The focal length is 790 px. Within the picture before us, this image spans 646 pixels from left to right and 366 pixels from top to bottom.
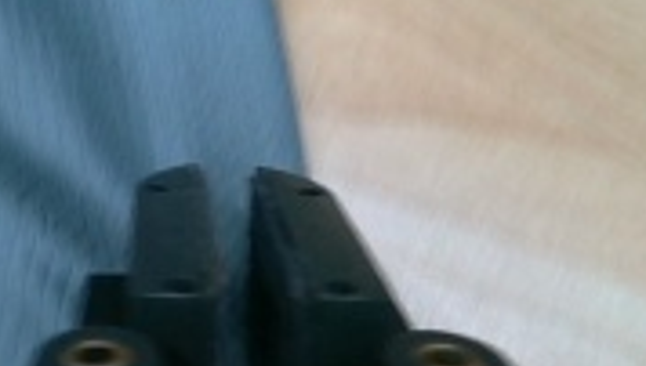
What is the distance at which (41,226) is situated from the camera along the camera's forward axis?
0.101m

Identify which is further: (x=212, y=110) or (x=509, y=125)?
(x=509, y=125)

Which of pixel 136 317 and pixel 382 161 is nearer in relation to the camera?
pixel 136 317

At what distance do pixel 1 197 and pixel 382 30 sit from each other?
0.249ft

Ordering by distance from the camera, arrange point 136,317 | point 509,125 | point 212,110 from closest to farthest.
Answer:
point 136,317, point 212,110, point 509,125

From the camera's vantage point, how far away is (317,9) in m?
0.147

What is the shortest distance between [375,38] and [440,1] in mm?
15

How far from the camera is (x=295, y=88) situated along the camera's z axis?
0.133 metres

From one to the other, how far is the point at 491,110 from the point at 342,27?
0.097 ft

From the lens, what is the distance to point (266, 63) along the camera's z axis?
0.125 m

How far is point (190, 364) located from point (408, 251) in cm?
6.0

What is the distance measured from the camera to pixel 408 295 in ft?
0.410

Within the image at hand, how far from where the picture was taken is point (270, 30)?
13.1cm

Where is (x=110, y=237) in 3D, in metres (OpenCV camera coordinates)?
(-0.028, 0.007, 0.102)

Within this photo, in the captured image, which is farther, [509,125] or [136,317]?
[509,125]

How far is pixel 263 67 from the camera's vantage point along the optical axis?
0.125 metres

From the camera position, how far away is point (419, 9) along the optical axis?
0.496ft

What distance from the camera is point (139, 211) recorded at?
90 millimetres

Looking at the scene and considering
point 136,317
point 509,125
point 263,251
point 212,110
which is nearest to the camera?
point 136,317

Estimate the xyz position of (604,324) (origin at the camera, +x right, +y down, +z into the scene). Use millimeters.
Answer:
(41, 22, 129)

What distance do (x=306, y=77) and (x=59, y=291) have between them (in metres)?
0.060

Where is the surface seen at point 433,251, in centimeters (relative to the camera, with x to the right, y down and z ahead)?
(1.7, 1.1, 12.9)

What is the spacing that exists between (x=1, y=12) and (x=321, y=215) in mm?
62
